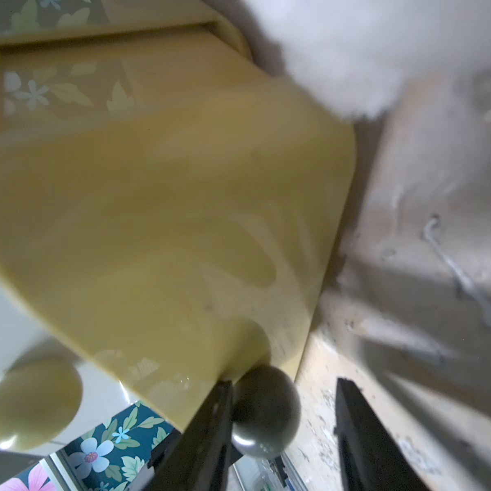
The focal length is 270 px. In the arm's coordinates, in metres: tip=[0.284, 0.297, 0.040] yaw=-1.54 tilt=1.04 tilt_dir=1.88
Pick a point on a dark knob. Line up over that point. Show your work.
Dark knob: at (265, 412)
Spot straight below the gripper: (278, 396)
Offset right in the image ≈ 0.002 m
Offset up in the image ≈ -0.001 m
Image right, in the arm's axes = (cos(yaw), sin(yaw)) = (cos(-1.54), sin(-1.54)) = (0.031, -1.000)
Image up, in the arm's axes = (-sin(yaw), cos(yaw)) = (1.000, 0.031)
Move = offset right * image right + offset up * image up = 0.002 * (0.031, -1.000) + (-0.001) * (1.000, 0.031) = (-0.001, -0.002) m
New position = tip + move = (0.284, 0.297) + (-0.001, -0.002) = (0.283, 0.295) m
Length of the move = sqrt((-0.001)^2 + (-0.002)^2) = 0.002 m
Lined up already (within 0.02 m)? 0.002 < 0.02, so yes
